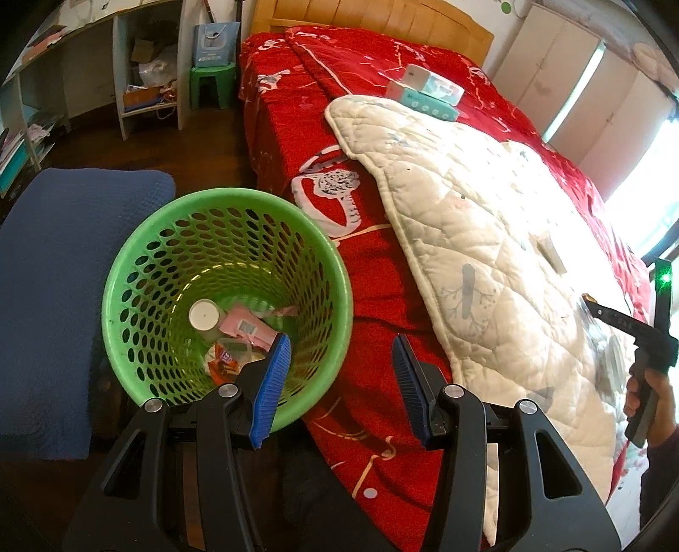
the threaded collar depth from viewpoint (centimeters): No threaded collar in view
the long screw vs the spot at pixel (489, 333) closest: Not in view
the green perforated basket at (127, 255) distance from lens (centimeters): 21.7
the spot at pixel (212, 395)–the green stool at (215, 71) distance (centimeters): 159.5
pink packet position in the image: (246, 327)
